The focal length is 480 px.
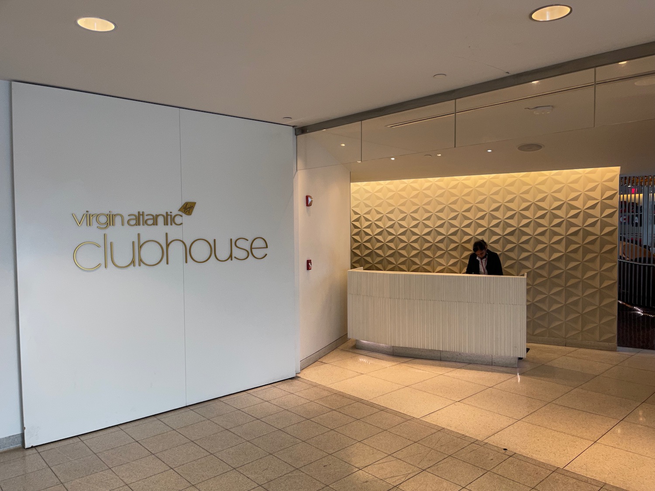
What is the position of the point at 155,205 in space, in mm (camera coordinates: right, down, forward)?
(-1817, -420, 5023)

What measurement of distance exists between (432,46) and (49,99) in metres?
3.45

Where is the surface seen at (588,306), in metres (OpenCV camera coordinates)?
(4.10, 0.96, 7.45)

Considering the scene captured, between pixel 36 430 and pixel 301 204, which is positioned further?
pixel 301 204

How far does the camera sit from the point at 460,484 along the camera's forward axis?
3.53 metres

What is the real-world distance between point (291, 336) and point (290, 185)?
77.7 inches

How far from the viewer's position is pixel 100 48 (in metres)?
3.50

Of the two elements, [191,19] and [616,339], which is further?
[616,339]

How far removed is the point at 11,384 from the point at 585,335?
763 centimetres

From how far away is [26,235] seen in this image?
4.28 meters

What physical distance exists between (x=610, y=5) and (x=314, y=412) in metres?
4.27

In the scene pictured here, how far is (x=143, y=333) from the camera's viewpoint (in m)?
4.95

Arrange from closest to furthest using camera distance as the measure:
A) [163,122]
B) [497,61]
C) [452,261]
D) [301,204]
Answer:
[497,61]
[163,122]
[301,204]
[452,261]

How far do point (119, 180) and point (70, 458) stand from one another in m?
2.59

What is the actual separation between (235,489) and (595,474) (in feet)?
9.01

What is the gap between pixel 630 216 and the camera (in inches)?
466

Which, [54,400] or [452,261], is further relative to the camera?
[452,261]

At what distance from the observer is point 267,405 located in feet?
17.2

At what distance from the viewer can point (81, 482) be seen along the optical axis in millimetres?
3664

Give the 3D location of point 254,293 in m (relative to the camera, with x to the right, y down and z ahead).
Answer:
(-0.89, 0.59, 5.83)

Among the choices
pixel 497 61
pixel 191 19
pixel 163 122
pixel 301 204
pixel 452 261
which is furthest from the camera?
pixel 452 261

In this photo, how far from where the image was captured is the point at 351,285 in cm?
744

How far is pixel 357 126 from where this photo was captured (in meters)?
5.69
